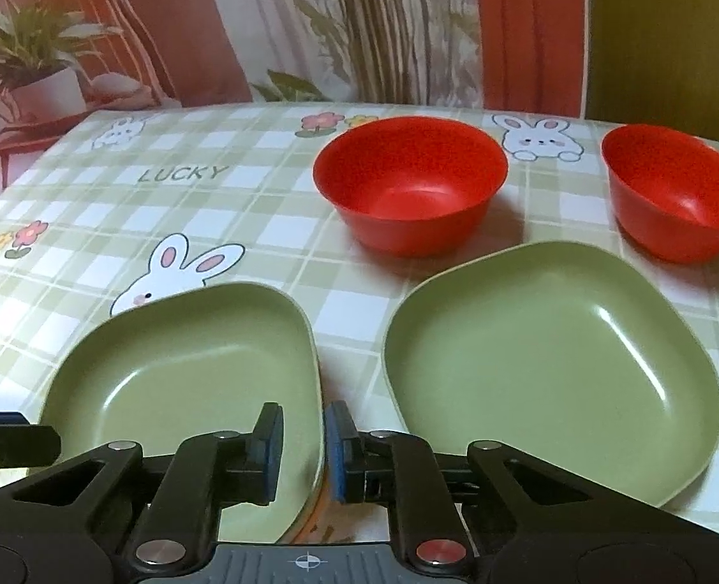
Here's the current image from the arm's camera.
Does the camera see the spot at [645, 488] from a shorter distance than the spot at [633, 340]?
yes
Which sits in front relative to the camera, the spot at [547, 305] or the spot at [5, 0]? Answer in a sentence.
Between the spot at [547, 305] and the spot at [5, 0], the one closer to the camera is the spot at [547, 305].
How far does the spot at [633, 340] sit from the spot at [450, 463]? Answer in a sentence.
The Euclidean distance from the spot at [450, 463] to the spot at [633, 340] measures 7 inches.
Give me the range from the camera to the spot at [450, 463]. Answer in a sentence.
In this image, the depth of the spot at [450, 463] is roughly 3 inches.
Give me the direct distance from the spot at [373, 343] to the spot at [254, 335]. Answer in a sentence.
Measured point to point, the spot at [373, 343] and the spot at [254, 335] are 3 inches apart.
